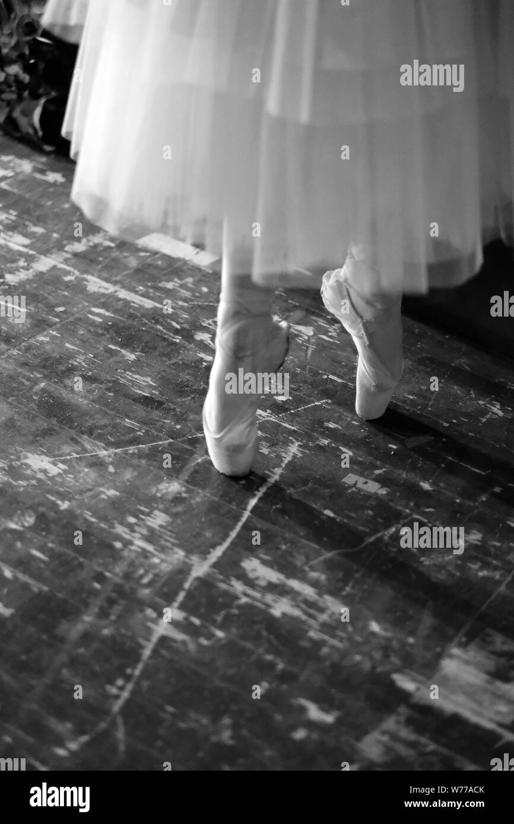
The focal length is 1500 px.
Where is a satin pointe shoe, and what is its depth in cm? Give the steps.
Position in the image: (230, 357)
Opposite edges: (224, 473), (257, 315)
Apparent size = √((257 − 224)² + (473 − 315)²) = 161 px
Actual size ≈ 20.0 cm
Distance from the camera = focal length × actual size ÷ apparent size = 1500 × 20.0 ÷ 161 = 186.3 cm
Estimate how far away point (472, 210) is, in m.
1.694
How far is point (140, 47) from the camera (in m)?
1.644
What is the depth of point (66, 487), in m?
1.916
